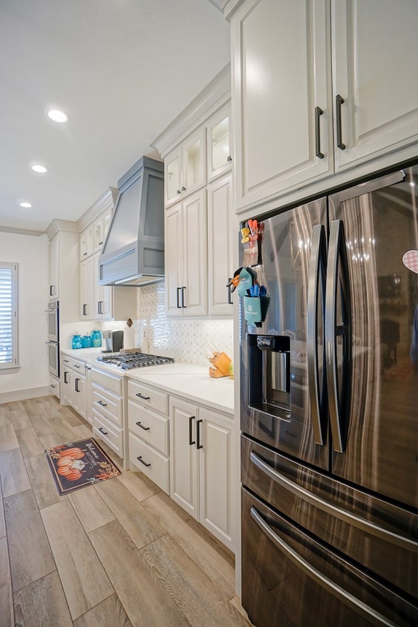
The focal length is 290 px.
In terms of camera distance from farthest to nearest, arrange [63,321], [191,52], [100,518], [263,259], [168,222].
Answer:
[63,321]
[168,222]
[100,518]
[191,52]
[263,259]

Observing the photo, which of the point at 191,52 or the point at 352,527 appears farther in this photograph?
the point at 191,52

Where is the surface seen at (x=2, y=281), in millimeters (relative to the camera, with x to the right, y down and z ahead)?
(-3425, -527, 4840)

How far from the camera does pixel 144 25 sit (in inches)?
59.4

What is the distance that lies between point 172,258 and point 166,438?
1418mm

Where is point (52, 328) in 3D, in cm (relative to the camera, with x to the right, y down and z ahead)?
(-260, 24, 484)

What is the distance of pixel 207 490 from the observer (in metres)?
1.72

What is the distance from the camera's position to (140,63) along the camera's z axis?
1738 mm

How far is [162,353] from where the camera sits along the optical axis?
3.33m

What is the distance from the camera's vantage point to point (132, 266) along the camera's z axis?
8.76 feet

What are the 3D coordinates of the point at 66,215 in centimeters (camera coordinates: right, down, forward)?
(-214, -147, 437)

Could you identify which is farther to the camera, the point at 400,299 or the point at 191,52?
the point at 191,52

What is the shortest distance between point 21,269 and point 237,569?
209 inches

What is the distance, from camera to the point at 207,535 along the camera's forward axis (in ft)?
6.04

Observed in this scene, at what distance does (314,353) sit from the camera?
96 cm

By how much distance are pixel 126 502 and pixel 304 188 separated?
240cm

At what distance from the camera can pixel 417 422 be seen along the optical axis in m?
0.76

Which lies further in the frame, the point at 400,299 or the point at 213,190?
the point at 213,190

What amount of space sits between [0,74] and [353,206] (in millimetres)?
2255

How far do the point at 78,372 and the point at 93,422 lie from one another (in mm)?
809

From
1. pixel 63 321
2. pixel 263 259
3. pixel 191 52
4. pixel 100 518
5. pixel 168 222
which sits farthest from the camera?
pixel 63 321

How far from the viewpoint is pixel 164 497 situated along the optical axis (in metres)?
2.22

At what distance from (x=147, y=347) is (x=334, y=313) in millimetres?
3018
